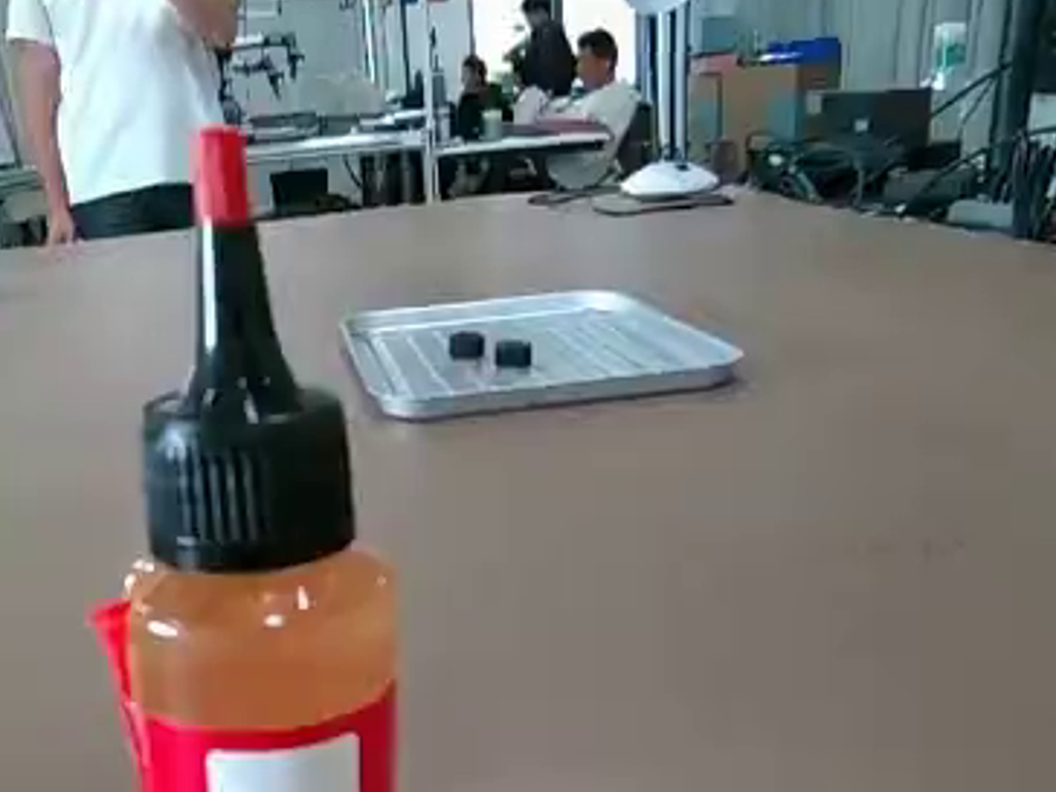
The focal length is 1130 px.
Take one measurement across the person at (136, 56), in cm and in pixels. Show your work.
Real size ≈ 45.5 cm
Endpoints: (10, 56), (216, 56)
Size in the image = 216 − 10 = 206 px
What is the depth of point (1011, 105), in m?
1.333
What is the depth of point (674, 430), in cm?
51.2
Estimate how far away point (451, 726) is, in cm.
28.9
